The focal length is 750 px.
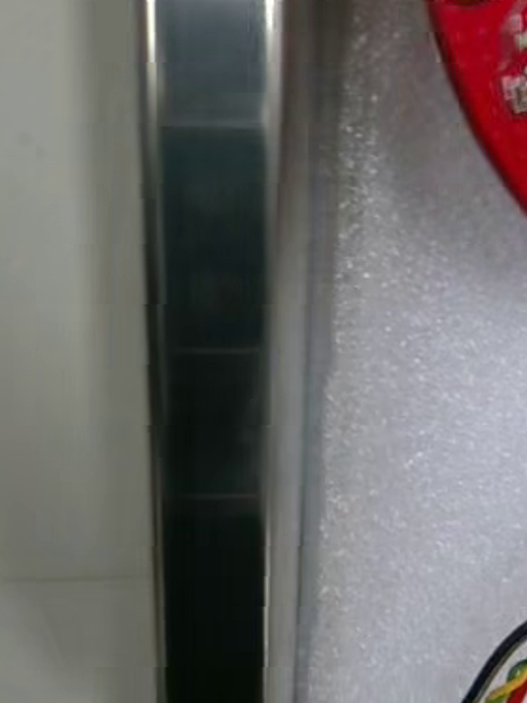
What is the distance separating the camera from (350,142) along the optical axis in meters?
0.092

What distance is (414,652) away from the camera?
0.348ft

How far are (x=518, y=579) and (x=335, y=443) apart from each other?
35mm

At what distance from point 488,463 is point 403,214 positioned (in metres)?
0.035

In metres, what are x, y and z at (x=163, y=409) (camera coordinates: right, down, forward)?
(-0.010, 0.006, 0.072)

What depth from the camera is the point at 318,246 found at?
9.4cm

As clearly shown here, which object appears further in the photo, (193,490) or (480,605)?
(480,605)

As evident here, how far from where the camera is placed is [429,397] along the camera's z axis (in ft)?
0.325

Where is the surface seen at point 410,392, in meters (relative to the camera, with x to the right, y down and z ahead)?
(0.019, 0.005, 0.099)

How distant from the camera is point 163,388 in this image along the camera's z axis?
0.235 feet

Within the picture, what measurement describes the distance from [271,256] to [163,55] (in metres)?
0.019

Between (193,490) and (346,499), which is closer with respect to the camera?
(193,490)

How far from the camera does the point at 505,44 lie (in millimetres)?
78

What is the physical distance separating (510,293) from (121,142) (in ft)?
0.170

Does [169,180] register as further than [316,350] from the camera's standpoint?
No

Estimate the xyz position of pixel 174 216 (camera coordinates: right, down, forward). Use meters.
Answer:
(-0.008, -0.012, 0.068)

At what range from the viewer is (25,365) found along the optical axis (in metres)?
0.098

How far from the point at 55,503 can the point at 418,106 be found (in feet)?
0.229

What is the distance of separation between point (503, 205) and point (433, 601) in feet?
0.180

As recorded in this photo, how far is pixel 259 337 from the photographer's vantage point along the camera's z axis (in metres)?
0.071

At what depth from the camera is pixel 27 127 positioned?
9.1cm
